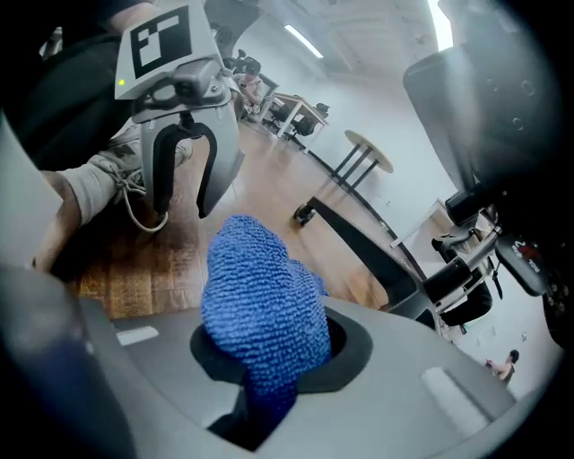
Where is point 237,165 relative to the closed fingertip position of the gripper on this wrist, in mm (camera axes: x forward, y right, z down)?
(19, -42, -114)

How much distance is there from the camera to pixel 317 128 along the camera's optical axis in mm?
2636

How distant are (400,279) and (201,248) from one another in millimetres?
342

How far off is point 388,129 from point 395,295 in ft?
10.507

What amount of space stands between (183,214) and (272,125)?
141.39 inches

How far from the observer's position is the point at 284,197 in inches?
19.77

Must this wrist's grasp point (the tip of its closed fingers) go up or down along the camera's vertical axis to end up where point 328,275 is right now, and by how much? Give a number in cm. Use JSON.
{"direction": "down", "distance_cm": 7.3}

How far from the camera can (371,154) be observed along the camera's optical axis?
1.853 metres

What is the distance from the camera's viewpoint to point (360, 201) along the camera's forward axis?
2.315 metres

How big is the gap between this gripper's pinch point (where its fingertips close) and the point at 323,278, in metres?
0.232

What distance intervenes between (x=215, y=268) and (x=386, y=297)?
2.014 ft

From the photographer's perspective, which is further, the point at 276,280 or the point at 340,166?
the point at 340,166

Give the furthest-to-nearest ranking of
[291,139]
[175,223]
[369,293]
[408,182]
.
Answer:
[291,139]
[408,182]
[369,293]
[175,223]

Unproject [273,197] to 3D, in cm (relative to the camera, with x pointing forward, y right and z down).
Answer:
(45.1, -4.0, -9.6)

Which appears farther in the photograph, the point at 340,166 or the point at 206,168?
the point at 340,166

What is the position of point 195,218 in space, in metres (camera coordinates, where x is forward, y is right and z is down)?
(0.219, -0.162, -0.014)

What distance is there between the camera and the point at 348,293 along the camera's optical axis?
1.037ft

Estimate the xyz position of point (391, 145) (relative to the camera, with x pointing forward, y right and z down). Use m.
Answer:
(1.938, 1.986, -1.513)

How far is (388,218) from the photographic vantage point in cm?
207.4

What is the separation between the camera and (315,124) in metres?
2.524

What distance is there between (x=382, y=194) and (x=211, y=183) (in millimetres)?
2762

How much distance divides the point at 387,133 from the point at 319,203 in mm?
3010

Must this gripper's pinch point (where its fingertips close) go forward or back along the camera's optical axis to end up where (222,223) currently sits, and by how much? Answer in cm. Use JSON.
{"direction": "forward", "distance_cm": 14.3}

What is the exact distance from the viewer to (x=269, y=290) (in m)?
0.060

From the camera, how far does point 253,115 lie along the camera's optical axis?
6.055 feet

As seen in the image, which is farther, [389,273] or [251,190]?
[251,190]

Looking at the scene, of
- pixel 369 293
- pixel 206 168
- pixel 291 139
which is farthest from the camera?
pixel 291 139
